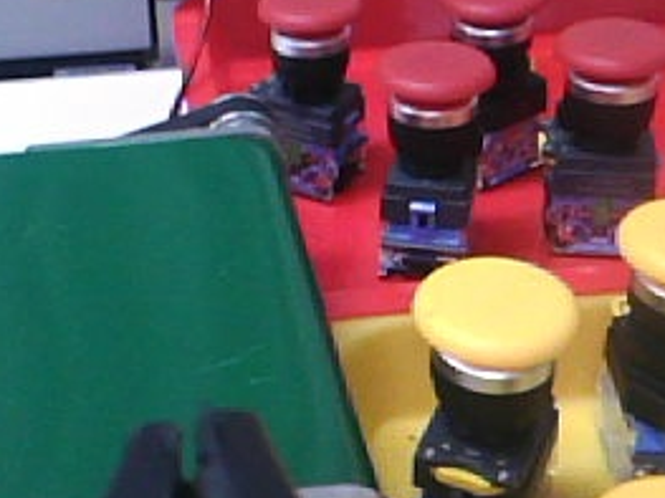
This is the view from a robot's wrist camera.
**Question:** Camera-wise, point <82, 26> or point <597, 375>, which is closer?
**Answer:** point <597, 375>

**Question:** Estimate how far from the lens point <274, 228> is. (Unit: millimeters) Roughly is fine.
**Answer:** 338

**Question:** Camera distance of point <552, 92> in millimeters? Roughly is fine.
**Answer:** 546

